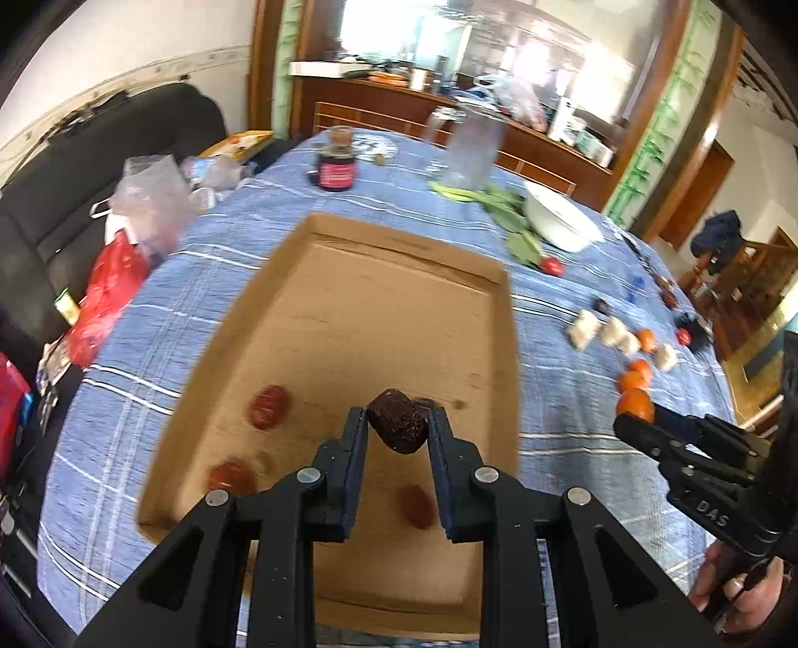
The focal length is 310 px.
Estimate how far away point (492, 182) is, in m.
0.507
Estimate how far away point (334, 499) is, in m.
0.070
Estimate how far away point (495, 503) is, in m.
0.063
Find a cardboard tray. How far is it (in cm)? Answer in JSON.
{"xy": [353, 311], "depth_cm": 25.8}
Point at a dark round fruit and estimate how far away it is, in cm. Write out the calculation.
Position in the image: (392, 412)
Edges: (378, 396), (418, 448)
Apparent span = √((418 − 378)² + (448 − 396)²) = 66 px
Physical span ≈ 2.7 cm
Depth = focal length × physical span / apparent span = 310 × 2.7 / 66 = 12.7 cm
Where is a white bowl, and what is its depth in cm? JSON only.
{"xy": [552, 215], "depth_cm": 36.5}
